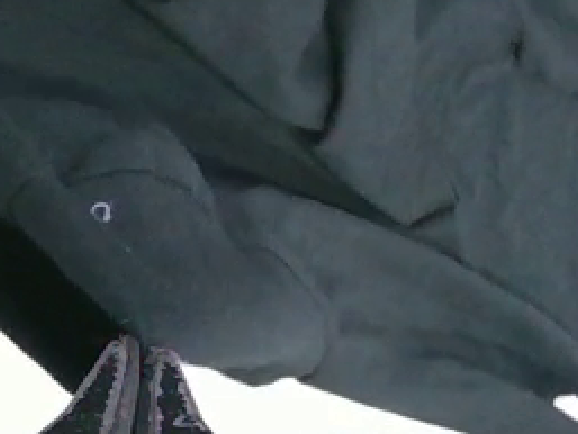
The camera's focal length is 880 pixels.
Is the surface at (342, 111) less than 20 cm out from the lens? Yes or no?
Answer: No
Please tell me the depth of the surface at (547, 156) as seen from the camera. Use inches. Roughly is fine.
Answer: About 20 in
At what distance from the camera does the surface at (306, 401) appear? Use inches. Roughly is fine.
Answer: About 19 in
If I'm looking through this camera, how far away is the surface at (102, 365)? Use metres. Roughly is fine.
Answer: About 0.13 m
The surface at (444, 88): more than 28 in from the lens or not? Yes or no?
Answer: No
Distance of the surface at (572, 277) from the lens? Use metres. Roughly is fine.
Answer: About 0.60 m
